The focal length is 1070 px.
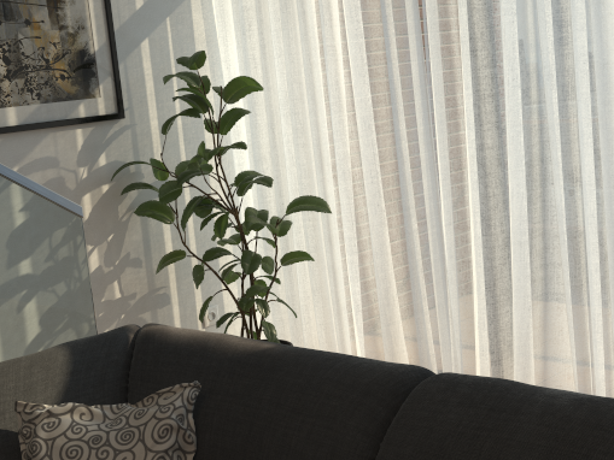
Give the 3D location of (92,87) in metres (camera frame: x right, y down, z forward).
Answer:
(-0.83, -0.55, 4.20)

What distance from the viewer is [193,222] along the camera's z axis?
459 cm

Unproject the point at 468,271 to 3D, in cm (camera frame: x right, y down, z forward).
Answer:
(59, 15, 385)

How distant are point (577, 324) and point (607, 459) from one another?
187cm

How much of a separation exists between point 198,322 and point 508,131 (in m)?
1.72

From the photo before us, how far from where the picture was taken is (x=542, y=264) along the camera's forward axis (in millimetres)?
3676

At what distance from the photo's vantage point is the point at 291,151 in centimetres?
435

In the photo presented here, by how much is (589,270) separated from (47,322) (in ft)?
5.64

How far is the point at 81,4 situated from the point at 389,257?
5.01 feet

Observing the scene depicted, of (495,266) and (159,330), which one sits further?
(495,266)

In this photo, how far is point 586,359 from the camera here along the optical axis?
139 inches

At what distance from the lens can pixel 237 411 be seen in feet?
7.45

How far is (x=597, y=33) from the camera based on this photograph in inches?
129

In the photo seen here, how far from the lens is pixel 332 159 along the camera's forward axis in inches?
169

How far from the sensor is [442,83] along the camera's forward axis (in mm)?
3760

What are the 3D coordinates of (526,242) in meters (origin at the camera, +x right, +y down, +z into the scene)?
(0.75, 0.04, 3.61)

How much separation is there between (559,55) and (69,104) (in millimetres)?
1872

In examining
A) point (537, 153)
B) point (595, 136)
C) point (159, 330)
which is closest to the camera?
point (159, 330)

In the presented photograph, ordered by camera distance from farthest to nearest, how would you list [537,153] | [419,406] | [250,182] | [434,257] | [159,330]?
1. [250,182]
2. [434,257]
3. [537,153]
4. [159,330]
5. [419,406]

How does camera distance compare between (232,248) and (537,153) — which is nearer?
(537,153)

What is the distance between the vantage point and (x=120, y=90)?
4281mm

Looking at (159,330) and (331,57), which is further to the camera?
(331,57)

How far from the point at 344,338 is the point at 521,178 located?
113 centimetres
